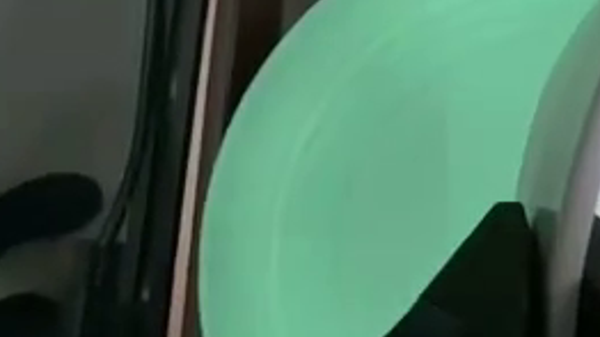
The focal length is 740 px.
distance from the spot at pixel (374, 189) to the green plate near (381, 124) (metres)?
roughly 0.026 m
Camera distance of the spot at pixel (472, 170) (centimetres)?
The spot at pixel (472, 170) sits about 29.0 cm away.
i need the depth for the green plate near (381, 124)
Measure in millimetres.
Roughly 295 mm from the viewpoint.
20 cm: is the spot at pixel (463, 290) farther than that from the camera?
No.
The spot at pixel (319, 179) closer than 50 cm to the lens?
Yes.
